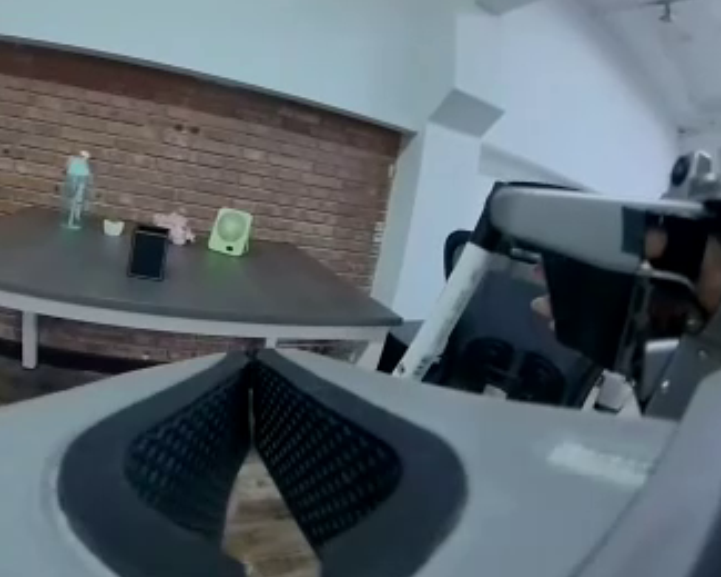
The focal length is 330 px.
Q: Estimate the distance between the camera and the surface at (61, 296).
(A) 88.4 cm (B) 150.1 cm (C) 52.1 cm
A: C
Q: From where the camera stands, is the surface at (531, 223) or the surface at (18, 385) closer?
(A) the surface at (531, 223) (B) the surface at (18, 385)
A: A
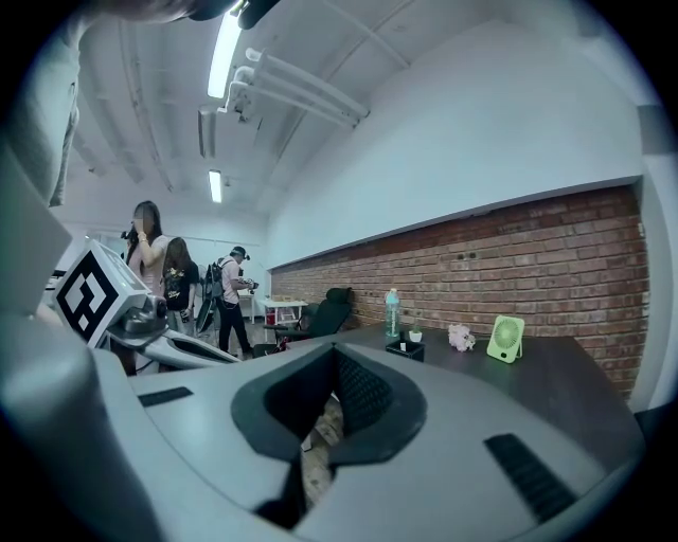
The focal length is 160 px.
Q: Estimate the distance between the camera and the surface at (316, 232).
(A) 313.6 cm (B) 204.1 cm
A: B
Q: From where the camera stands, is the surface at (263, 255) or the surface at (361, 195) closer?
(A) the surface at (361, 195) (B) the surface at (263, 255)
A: A
